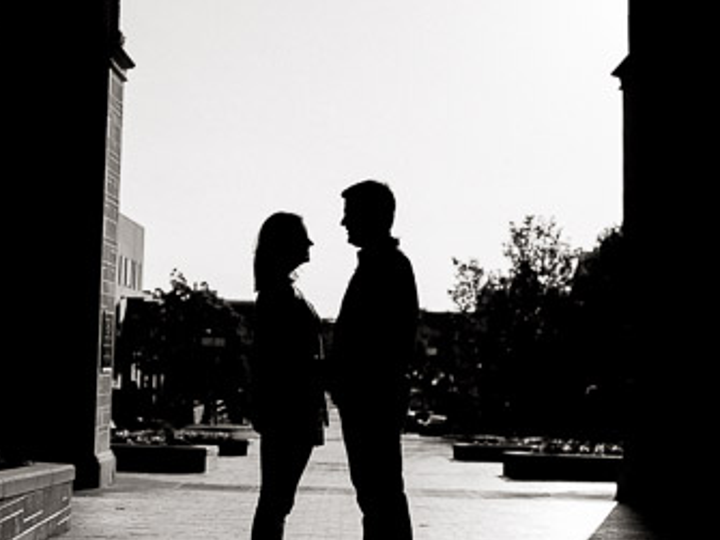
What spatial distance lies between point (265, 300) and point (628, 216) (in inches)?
454

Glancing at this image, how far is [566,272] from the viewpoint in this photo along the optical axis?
1619 inches

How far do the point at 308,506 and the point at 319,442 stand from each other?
8.66 meters

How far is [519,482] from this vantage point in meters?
20.7

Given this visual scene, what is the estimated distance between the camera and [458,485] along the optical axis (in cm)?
2005

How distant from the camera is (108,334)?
1605 centimetres

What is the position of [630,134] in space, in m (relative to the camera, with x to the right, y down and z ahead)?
(3.66, -1.84, 17.43)

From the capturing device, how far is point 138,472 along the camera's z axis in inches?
845

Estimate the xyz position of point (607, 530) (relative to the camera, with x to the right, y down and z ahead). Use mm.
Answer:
(2470, 2592, 13132)

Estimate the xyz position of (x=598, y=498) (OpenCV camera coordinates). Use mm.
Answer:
(3213, 3059, 17667)

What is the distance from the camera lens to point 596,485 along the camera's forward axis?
20496mm

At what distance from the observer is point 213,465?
24186 millimetres

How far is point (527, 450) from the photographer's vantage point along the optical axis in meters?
24.6

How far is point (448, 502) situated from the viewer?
53.9 ft
